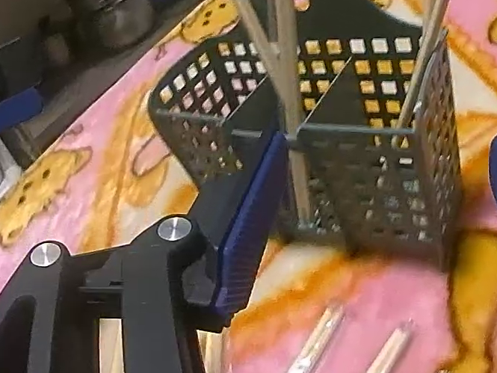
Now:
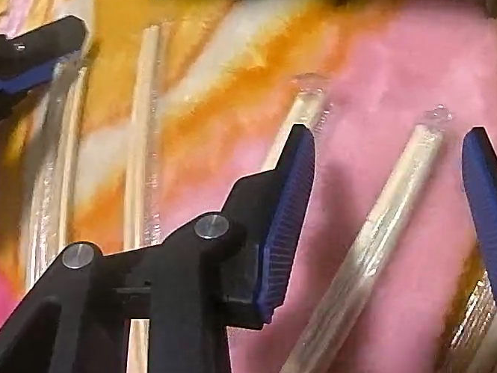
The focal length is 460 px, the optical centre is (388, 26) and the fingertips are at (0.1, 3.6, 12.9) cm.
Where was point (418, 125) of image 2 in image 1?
[395, 328]
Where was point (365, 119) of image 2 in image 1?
[365, 324]
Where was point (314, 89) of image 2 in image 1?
[337, 306]
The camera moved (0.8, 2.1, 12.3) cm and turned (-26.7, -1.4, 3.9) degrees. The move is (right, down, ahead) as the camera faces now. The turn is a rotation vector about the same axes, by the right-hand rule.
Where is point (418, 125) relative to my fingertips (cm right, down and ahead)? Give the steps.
Same point in image 1: (395, 328)
Lens distortion: too large to triangulate
Depth by eye: about 13.5 cm
Right of the camera = (x - centre x) * depth / focal length = (418 - 388) * 13.5 / 460 = 0.9 cm
Down from the camera = (y - centre y) * depth / focal length = (125 - 26) * 13.5 / 460 = 2.9 cm
Offset = (right, down, depth) - fingertips = (0.9, 2.9, 13.5) - (0.1, 3.6, 12.9) = (0.8, -0.7, 0.6) cm
Between the fingers? maybe
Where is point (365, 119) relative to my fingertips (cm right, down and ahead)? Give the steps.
Same point in image 1: (365, 324)
Lens distortion: too large to triangulate
Depth by eye: about 14.3 cm
Right of the camera = (x - centre x) * depth / focal length = (365 - 388) * 14.3 / 460 = -0.7 cm
Down from the camera = (y - centre y) * depth / focal length = (119 - 26) * 14.3 / 460 = 2.9 cm
Offset = (right, down, depth) - fingertips = (-0.7, 2.9, 14.3) - (0.1, 3.6, 12.9) = (-0.8, -0.7, 1.4) cm
Between the fingers? no
